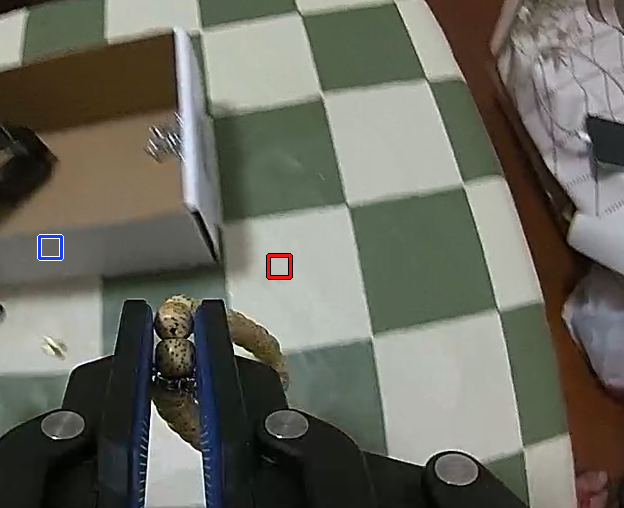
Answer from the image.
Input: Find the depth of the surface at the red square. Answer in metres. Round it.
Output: I'd say 0.32 m.
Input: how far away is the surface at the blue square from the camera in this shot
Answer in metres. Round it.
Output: Looks like 0.27 m.
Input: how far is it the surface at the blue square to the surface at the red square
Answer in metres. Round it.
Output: The distance is about 0.13 m.
